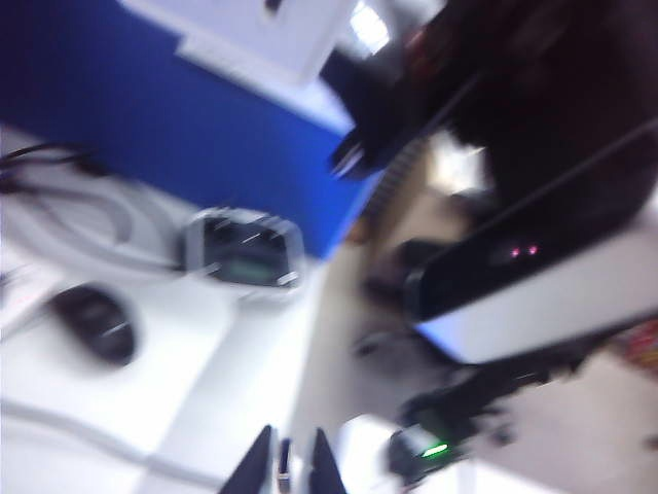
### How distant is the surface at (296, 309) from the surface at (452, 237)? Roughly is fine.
Roughly 95cm.

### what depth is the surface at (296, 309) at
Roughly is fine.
Roughly 70cm.

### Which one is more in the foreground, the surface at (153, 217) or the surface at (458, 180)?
The surface at (153, 217).

